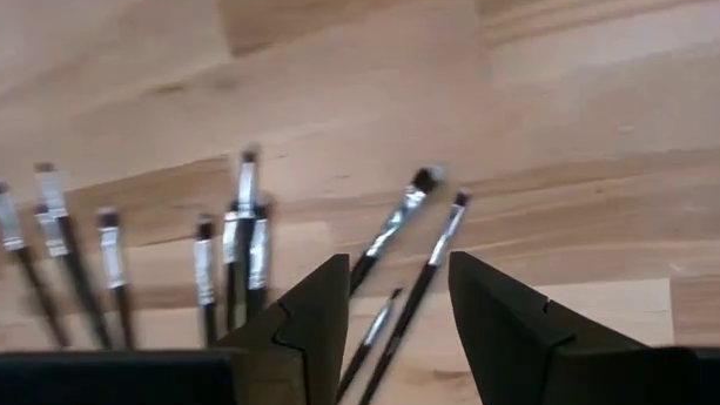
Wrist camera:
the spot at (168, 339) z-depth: 25.9 cm
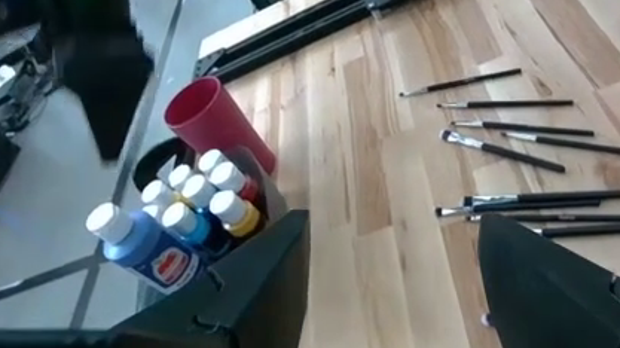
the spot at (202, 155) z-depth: 56.0 cm
